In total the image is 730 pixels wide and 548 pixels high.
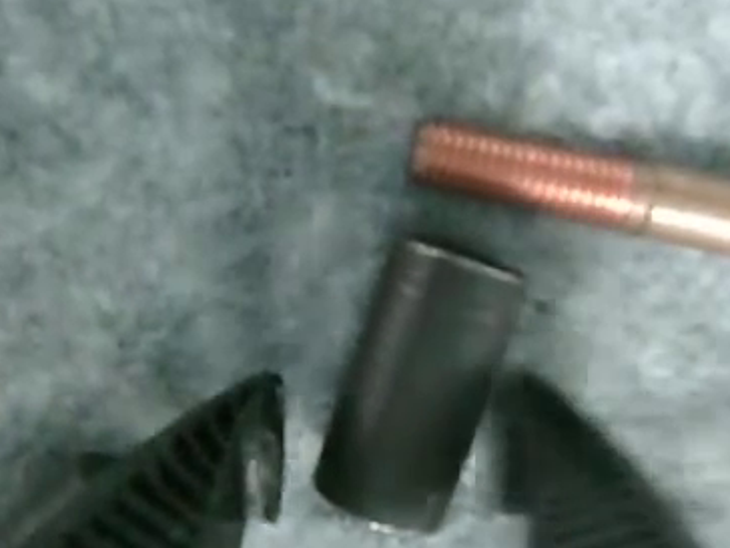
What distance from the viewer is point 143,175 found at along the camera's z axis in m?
0.12

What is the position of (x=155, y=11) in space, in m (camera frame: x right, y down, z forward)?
(-0.028, -0.035, 0.118)

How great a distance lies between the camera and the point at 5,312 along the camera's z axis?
122mm

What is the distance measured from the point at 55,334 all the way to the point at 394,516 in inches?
2.03

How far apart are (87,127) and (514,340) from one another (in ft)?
0.21

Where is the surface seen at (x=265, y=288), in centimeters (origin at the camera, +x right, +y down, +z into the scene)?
(-1.4, 0.2, 12.3)

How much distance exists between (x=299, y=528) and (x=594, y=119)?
0.07 m

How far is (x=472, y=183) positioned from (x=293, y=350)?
3.4 centimetres

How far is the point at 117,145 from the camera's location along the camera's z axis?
0.12m

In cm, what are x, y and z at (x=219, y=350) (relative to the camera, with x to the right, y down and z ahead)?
(-2.0, 1.0, 12.4)

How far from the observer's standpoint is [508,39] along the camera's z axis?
12.1 centimetres

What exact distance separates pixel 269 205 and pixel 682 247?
0.06 m

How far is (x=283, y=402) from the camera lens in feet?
0.41

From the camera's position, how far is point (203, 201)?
121 mm

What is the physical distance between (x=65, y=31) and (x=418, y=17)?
4.7 centimetres

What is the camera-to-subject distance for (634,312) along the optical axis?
12.6 centimetres

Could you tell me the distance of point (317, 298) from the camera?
0.12m

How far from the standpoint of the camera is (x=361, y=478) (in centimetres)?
12.0
